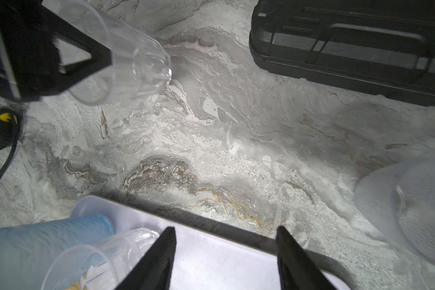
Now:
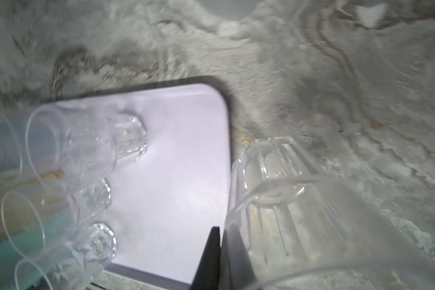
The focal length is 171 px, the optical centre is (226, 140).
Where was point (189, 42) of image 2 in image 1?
[317, 215]
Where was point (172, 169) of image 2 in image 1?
out of view
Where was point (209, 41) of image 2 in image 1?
[340, 225]
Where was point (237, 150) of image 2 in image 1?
out of view
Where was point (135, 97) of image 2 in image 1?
[238, 243]
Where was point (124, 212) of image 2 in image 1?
out of view
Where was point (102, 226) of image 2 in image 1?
out of view
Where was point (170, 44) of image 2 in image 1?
[294, 208]
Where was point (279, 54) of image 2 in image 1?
[419, 273]
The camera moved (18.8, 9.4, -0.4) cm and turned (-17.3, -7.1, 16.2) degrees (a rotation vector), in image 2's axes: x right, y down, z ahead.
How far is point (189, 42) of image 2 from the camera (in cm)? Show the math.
In image 1: (317, 215)
Lens distortion: small, but non-square pixels can throw off triangulation
Depth by eye ≈ 20.2 cm
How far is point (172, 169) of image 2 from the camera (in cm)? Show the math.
In image 1: out of view, so can't triangulate
Depth by eye ≈ 23.2 cm
